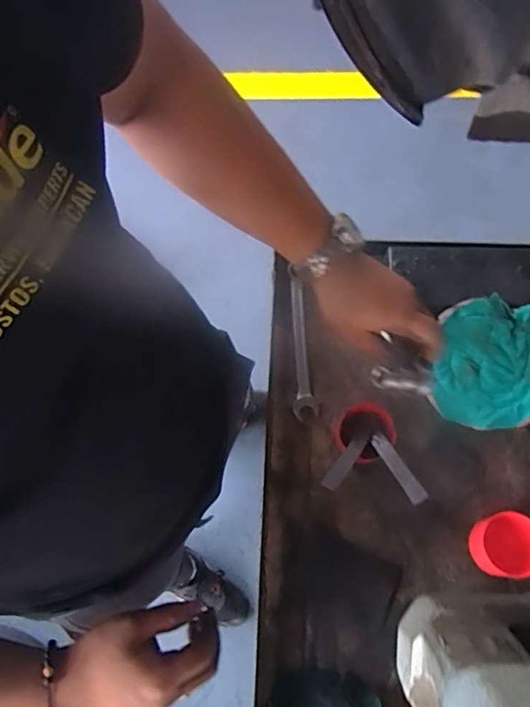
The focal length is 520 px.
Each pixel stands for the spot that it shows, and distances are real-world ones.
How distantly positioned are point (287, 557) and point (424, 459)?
20.0cm

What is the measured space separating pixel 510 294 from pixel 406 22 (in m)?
0.485

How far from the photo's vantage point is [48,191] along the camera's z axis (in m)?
0.239

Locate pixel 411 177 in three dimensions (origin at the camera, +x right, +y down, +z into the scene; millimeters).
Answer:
(508, -607, 1807)

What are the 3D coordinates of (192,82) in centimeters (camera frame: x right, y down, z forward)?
(-5.8, -21.8, 43.1)

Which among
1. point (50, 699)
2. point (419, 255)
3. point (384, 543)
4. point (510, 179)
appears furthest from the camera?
point (510, 179)

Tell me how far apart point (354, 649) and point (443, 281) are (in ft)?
1.426

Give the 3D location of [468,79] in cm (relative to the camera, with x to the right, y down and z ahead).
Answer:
(9.2, -12.3, 23.6)

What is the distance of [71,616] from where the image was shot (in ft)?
1.909

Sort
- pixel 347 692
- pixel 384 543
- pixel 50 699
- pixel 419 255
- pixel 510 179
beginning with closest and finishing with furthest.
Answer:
pixel 50 699 → pixel 347 692 → pixel 384 543 → pixel 419 255 → pixel 510 179

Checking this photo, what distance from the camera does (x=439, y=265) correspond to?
642 mm

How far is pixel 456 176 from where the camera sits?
1751mm

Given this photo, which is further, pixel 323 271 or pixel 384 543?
pixel 384 543

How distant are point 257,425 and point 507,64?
4.235 ft

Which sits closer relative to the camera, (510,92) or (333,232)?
(510,92)

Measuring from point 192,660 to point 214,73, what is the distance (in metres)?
0.486

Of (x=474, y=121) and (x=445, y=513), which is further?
(x=445, y=513)

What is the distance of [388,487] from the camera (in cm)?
60.7

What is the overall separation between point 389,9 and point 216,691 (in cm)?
139.0

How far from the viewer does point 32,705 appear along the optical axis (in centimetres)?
39.4

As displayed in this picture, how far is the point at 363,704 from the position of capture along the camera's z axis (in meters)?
0.514

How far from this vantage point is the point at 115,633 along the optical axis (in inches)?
16.44

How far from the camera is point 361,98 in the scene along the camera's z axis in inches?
70.44
